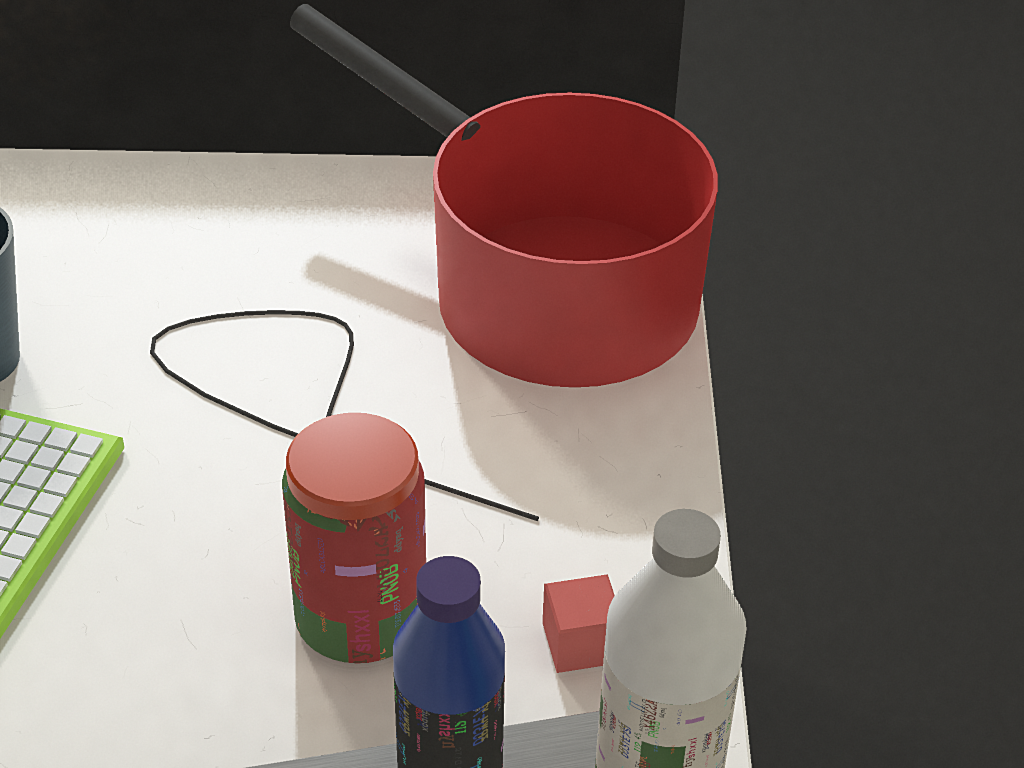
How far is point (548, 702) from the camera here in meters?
1.128

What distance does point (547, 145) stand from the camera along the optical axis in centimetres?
142.1

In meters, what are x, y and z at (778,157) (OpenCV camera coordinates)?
(0.415, -0.352, 2.931)

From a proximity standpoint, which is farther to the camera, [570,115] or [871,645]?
[871,645]

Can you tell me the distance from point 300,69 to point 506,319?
1.783ft

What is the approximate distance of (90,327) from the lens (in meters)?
1.368

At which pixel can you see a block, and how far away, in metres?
(577,621), 1.122 metres

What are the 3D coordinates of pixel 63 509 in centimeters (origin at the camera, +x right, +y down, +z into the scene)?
(-29.0, 8.1, 121.7)

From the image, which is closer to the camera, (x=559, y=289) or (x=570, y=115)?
(x=559, y=289)

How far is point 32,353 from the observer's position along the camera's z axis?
1.346 m

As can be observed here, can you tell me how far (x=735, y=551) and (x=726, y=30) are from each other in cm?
118.8

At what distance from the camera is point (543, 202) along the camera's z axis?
1.456 metres

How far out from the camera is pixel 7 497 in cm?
122.0

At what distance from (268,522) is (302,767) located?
10.46 inches

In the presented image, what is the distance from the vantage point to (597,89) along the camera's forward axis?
1758 mm

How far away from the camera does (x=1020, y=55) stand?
10.349 ft

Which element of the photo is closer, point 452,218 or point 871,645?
point 452,218

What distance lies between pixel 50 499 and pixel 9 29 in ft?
2.159
